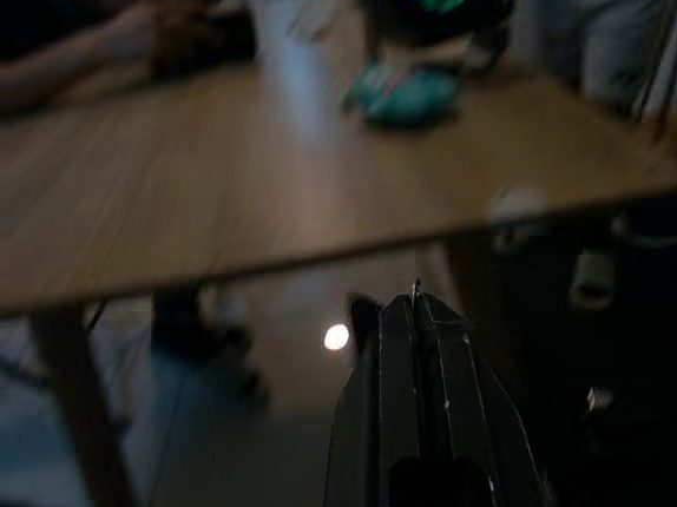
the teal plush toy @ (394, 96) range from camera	42.6 centimeters
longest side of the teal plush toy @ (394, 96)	10.5 centimeters
